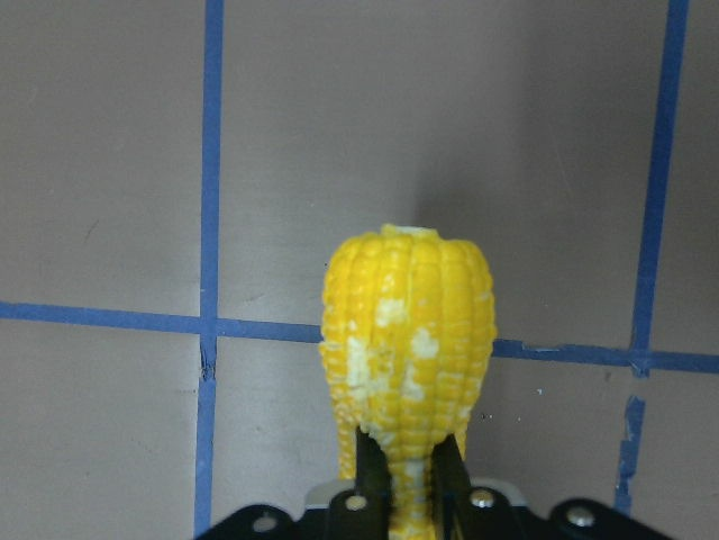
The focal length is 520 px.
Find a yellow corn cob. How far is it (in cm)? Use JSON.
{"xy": [408, 321], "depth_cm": 13.2}
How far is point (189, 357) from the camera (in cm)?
30.0
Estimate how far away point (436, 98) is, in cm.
27.5
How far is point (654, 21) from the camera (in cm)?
26.3
